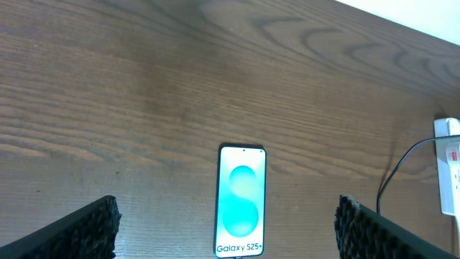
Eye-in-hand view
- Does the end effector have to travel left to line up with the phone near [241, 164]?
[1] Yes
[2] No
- [2]
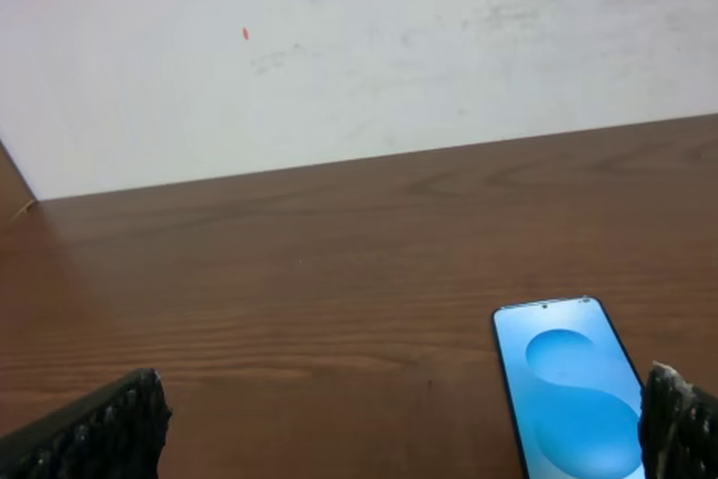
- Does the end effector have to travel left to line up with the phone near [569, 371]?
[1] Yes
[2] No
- [2]
